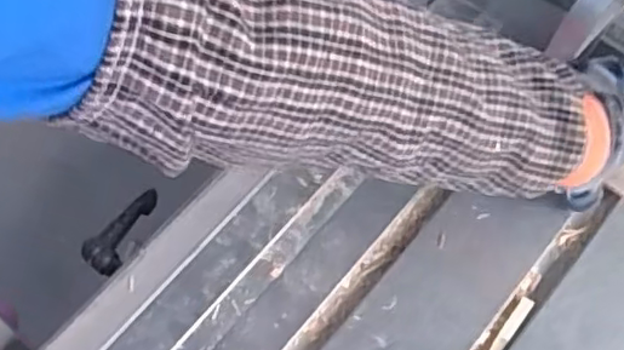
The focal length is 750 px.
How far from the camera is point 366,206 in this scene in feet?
1.963

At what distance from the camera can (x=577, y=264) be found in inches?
22.92

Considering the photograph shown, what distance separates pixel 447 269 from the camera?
1.875 ft

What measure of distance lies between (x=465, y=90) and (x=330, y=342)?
0.788ft

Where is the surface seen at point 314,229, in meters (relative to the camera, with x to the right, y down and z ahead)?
(0.002, 0.043, 0.590)

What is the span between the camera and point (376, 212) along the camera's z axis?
0.595 m

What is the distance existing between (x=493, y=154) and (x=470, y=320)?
0.175 metres

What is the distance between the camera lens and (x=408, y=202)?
0.600m

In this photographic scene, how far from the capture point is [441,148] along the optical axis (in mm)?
408

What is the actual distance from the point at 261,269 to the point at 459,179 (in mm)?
196

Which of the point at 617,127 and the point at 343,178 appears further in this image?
the point at 343,178

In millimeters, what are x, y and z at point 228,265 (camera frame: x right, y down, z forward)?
(-64, 70, 575)

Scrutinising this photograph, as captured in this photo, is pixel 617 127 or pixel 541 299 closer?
pixel 617 127

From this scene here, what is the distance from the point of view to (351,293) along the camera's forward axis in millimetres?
580

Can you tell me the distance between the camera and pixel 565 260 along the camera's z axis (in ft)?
1.949

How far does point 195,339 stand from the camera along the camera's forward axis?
1.799 feet

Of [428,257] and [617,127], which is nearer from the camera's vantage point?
[617,127]

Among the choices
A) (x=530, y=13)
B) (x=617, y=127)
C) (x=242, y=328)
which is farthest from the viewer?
(x=530, y=13)

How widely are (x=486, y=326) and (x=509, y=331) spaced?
0.74 inches

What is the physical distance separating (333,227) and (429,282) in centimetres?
8.7

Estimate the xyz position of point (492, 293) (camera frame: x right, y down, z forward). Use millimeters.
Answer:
(137, 90, 559)

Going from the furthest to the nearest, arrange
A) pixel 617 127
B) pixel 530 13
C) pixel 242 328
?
pixel 530 13, pixel 242 328, pixel 617 127

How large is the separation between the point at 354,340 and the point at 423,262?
82mm
